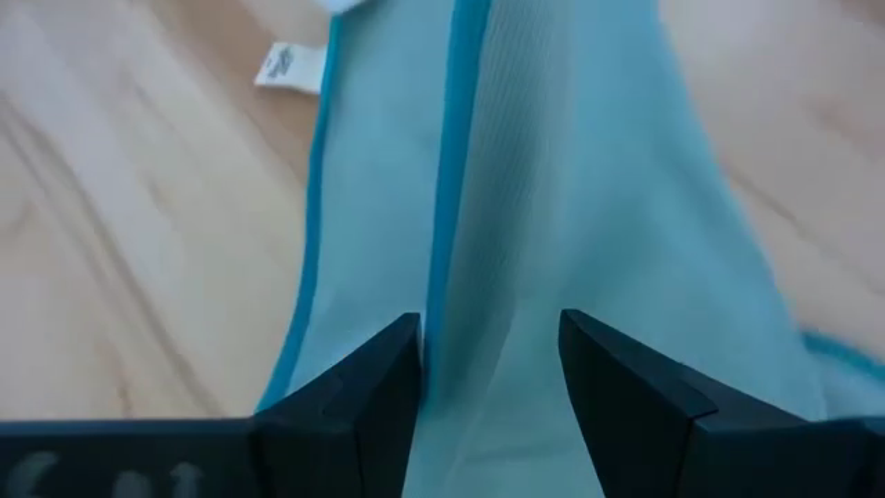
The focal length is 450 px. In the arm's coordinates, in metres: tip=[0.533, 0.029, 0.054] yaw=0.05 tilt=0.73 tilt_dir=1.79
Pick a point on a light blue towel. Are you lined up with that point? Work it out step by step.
Light blue towel: pixel (557, 104)
Where the gripper would land if lowered straight down: (498, 358)
Error right in the image ≈ 0.029 m
Error up in the image ≈ 0.098 m
Image right, in the arm's axes = (cos(yaw), sin(yaw)) = (cos(0.05), sin(0.05)) = (0.999, 0.050)
Image up, in the arm's axes = (-sin(yaw), cos(yaw)) = (-0.050, 0.999)
Move = error right × image right + error up × image up = 0.029 × (0.999, 0.050) + 0.098 × (-0.050, 0.999) = (0.024, 0.099) m
New position = tip + move = (0.533, 0.029) + (0.024, 0.099) = (0.557, 0.128) m
Length of the move = √(0.024² + 0.099²) = 0.102 m
Lined up (within 0.02 m)? 0.102 ≥ 0.02, so no
